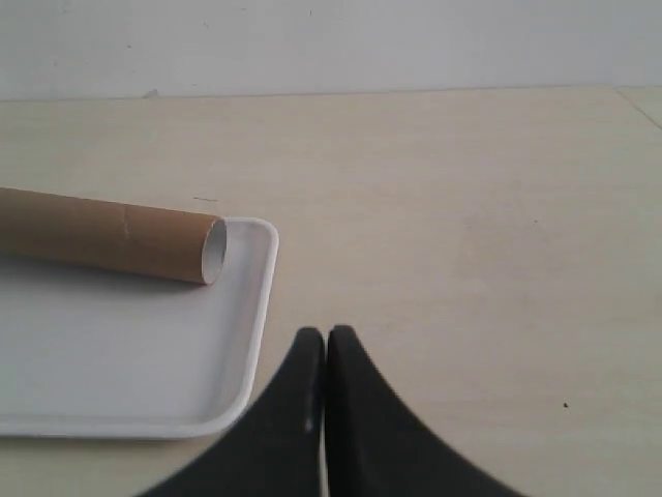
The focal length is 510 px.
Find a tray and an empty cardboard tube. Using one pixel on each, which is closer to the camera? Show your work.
Tray: at (136, 362), depth ~ 32.2 cm
Empty cardboard tube: at (104, 234), depth ~ 35.9 cm
Comparison: 32.2 < 35.9
Answer: tray
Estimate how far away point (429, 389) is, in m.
0.30
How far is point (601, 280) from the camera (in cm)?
37.0
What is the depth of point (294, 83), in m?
0.65
